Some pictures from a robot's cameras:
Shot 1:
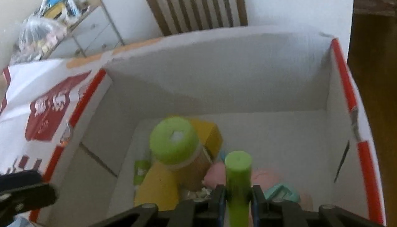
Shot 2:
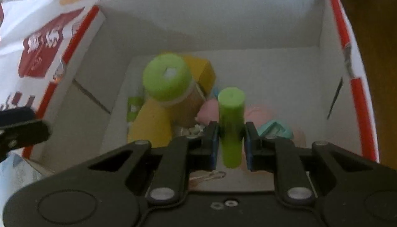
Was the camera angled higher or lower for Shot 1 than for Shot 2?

higher

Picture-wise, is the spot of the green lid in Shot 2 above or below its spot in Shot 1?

above

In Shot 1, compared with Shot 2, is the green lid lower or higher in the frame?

lower

